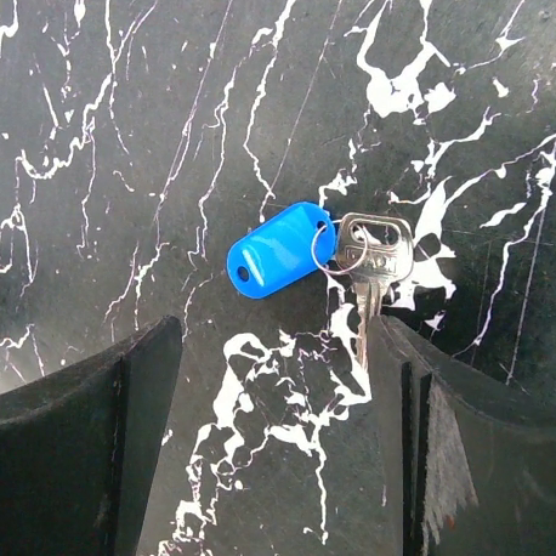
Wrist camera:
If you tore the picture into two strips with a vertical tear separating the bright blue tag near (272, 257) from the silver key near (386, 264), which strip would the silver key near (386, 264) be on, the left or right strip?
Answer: right
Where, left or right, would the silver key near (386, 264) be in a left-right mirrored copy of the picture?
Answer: left
